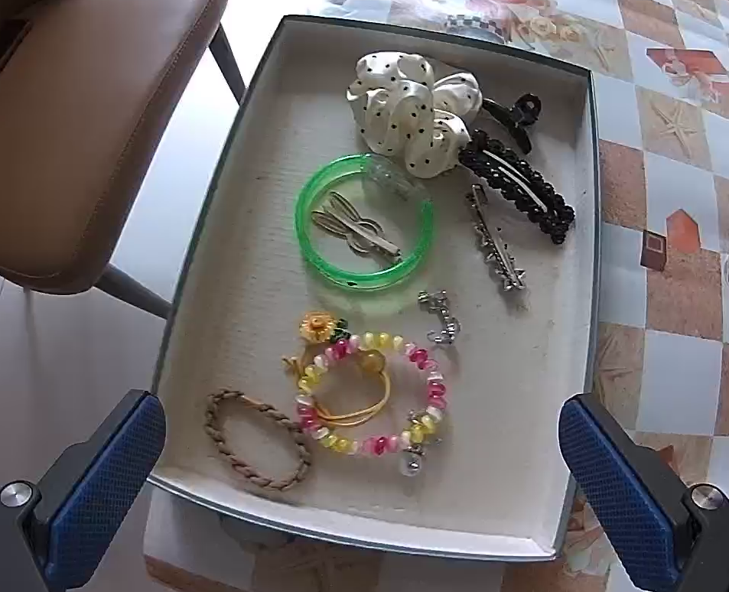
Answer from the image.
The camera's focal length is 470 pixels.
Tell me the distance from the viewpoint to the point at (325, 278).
about 257mm
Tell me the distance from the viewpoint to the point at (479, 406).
about 241mm
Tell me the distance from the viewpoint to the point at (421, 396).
about 241mm
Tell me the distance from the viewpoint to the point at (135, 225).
about 889mm
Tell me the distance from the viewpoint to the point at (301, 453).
about 230mm
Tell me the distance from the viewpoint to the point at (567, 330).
about 249mm
